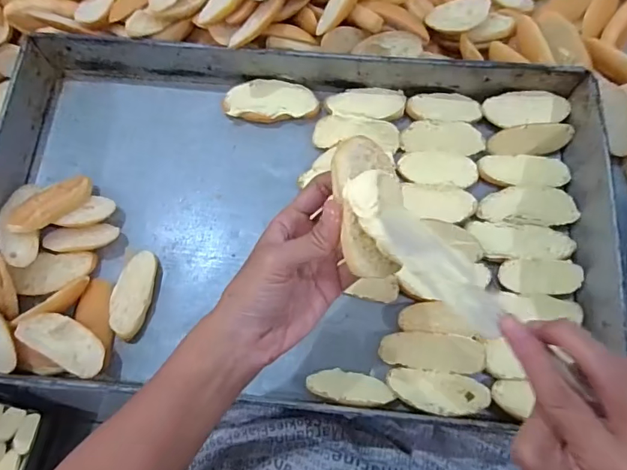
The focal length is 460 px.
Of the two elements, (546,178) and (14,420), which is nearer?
(546,178)

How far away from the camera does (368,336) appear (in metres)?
0.47

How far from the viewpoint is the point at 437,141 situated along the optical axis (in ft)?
1.71

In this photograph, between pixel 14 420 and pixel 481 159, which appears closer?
pixel 481 159

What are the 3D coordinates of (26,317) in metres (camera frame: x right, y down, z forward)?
(-0.272, 0.078, 0.428)

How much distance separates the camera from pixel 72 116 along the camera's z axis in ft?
1.76

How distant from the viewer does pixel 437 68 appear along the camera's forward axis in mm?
506

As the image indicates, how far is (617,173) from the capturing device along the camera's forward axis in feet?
1.74

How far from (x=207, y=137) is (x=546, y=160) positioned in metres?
0.38

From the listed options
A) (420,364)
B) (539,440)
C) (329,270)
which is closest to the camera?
(539,440)

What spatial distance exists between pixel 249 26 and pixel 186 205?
203 millimetres

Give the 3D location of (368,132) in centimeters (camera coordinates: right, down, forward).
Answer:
(6.1, -11.4, 52.1)

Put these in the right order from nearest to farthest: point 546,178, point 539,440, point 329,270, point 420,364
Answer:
point 539,440, point 329,270, point 420,364, point 546,178

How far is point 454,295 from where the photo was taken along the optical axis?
263 millimetres

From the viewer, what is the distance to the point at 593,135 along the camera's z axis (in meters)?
0.49

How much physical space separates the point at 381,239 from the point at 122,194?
36.1cm

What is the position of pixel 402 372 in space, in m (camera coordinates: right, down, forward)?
(0.083, 0.130, 0.441)

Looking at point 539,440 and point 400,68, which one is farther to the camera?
point 400,68

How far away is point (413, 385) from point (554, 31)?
0.41 meters

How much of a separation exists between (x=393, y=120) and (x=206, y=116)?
221 millimetres

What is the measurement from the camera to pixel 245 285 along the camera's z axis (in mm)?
289

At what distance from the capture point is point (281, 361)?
0.46m

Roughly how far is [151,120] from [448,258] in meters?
0.41
